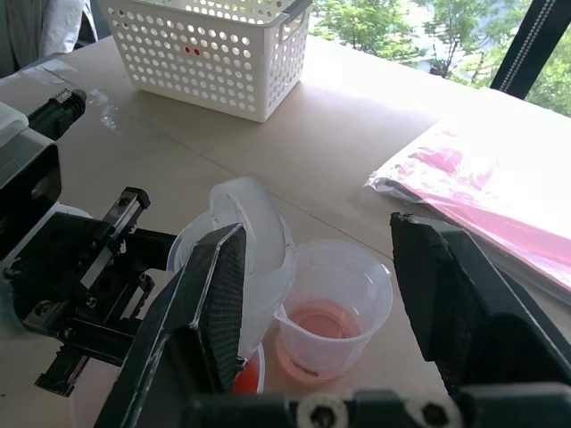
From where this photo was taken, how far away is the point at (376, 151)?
Around 47.1cm.
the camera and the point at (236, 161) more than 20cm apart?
Yes.
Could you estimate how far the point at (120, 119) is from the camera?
Around 50.5cm.
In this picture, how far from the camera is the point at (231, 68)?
Around 44.5cm.
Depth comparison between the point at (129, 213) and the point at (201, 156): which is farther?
The point at (201, 156).
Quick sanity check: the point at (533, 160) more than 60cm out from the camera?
No.
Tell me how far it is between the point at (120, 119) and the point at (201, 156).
Around 15.5cm.
